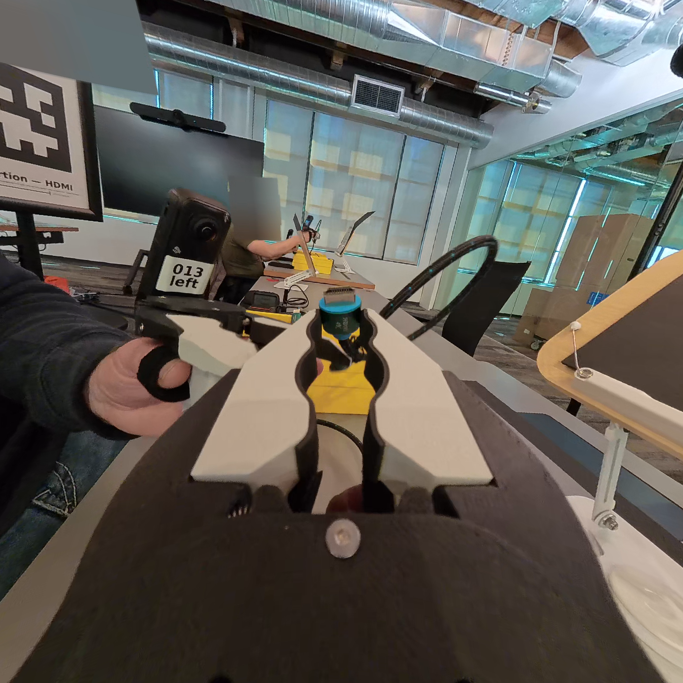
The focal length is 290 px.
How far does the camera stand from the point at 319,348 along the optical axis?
0.630 ft

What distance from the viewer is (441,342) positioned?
978 millimetres

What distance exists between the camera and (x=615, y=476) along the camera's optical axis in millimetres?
285

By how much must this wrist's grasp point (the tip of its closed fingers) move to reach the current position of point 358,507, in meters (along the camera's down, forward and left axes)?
(0.165, 0.107, -0.015)

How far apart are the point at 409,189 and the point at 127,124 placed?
3.973 metres

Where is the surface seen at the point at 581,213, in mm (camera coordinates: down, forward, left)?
(-2050, 4580, -3841)

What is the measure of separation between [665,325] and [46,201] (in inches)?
39.46

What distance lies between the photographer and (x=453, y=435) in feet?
0.239

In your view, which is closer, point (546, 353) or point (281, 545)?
point (281, 545)

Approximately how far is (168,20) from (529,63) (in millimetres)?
4077

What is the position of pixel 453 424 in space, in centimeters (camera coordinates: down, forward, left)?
(2.2, 7.5, -2.9)

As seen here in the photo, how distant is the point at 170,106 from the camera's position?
3953 mm

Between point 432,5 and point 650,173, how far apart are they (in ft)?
10.351

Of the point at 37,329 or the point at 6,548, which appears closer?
the point at 6,548

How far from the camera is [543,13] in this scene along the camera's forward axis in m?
2.201

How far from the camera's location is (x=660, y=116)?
252.5 centimetres

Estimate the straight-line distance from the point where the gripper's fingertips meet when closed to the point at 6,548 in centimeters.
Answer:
33.7

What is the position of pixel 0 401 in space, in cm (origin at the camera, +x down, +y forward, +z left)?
(6.1, 28.9, 34.3)

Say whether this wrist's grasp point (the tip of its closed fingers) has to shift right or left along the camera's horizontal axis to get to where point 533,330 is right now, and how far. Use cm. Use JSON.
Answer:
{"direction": "right", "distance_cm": 255.6}

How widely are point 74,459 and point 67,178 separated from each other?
0.631 m

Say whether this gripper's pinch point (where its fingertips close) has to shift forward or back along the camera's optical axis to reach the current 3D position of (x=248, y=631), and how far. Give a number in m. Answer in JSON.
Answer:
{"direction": "back", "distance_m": 0.113}

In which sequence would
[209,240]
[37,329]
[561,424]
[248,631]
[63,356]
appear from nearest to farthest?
[248,631], [209,240], [63,356], [37,329], [561,424]

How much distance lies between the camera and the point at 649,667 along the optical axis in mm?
40

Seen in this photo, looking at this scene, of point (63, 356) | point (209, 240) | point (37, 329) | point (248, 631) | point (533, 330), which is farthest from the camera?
point (533, 330)

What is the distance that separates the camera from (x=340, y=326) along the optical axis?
137 millimetres

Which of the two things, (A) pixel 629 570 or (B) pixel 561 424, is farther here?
(B) pixel 561 424

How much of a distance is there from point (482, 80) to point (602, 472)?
4101 millimetres
